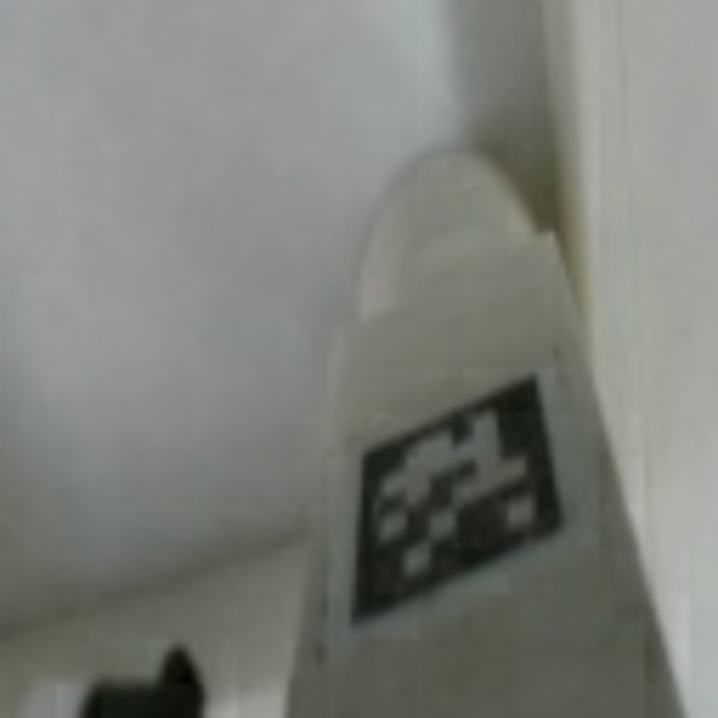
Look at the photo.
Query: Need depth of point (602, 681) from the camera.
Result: The depth is 2.8 in.
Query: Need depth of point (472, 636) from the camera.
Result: The depth is 3.0 in.
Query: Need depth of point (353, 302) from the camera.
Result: The depth is 6.1 in.
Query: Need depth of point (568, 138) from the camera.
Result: The depth is 5.1 in.
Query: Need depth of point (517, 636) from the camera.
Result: The depth is 3.0 in.
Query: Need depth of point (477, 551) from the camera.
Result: The depth is 3.3 in.
